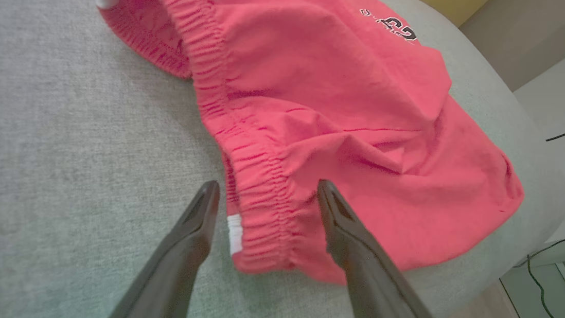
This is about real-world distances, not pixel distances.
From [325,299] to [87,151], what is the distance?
5.52 inches

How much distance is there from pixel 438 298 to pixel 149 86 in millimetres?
230

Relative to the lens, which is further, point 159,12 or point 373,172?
point 373,172

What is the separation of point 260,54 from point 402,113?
99mm

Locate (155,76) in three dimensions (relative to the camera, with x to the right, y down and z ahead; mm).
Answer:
(-69, -45, 134)

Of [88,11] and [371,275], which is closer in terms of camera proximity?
[371,275]

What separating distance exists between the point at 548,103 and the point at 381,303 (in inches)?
43.38

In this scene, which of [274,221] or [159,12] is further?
[159,12]

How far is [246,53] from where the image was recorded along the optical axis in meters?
0.12

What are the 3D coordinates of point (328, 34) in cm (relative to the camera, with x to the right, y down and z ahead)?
(2.5, -6.8, 14.1)

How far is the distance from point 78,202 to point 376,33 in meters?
0.23

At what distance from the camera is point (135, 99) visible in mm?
123

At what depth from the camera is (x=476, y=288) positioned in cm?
20.0

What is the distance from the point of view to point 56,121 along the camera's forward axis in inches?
4.05

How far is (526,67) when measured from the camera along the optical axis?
75.0 centimetres

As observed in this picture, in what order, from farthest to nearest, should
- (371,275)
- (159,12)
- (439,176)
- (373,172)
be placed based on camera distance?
1. (439,176)
2. (373,172)
3. (159,12)
4. (371,275)

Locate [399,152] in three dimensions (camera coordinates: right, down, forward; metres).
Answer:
(0.074, -0.004, 0.164)

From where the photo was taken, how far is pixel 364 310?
0.213 ft

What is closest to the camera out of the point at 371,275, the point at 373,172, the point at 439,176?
the point at 371,275

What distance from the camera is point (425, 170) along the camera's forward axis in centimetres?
17.3

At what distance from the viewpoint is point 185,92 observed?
0.455ft

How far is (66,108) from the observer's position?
107mm

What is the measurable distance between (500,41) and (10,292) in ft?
3.45
